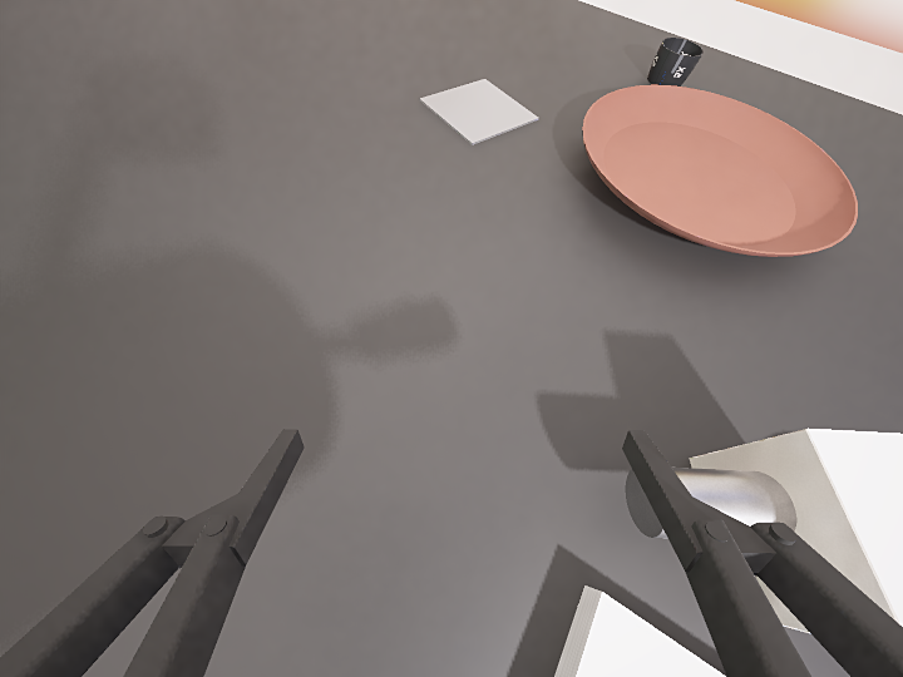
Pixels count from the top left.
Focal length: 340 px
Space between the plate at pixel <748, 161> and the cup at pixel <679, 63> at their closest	50mm
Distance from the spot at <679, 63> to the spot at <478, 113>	248mm
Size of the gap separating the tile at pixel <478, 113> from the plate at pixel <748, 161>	52mm
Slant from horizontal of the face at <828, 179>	44 degrees
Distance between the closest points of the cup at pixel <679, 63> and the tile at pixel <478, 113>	182mm
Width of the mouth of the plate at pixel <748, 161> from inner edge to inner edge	237mm
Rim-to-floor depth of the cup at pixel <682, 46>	28mm
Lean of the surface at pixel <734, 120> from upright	55 degrees
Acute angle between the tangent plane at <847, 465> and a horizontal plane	0 degrees
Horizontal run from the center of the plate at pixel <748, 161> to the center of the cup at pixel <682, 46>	194mm
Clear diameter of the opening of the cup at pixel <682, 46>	46mm
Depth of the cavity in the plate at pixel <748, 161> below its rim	22mm
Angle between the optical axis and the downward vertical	29 degrees
